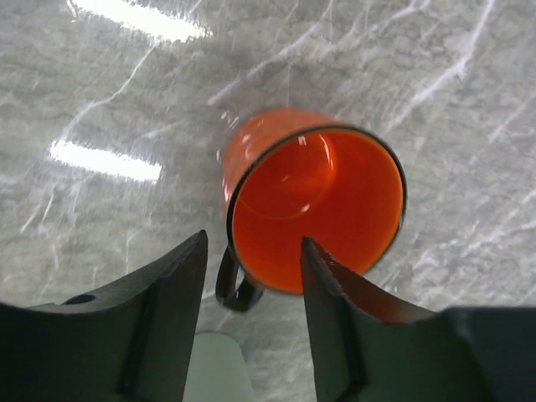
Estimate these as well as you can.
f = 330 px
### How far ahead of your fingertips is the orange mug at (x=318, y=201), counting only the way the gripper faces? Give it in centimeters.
I'd say 7.2 cm.

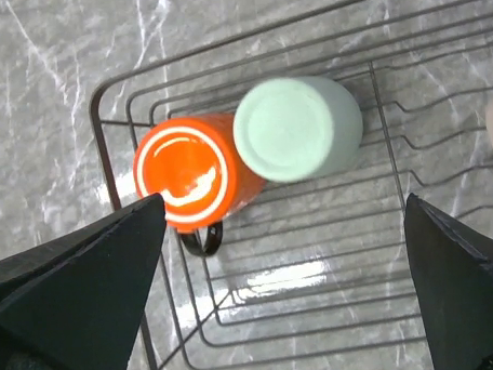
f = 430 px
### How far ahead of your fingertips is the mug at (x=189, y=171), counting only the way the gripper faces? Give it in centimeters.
I'd say 10.5 cm.

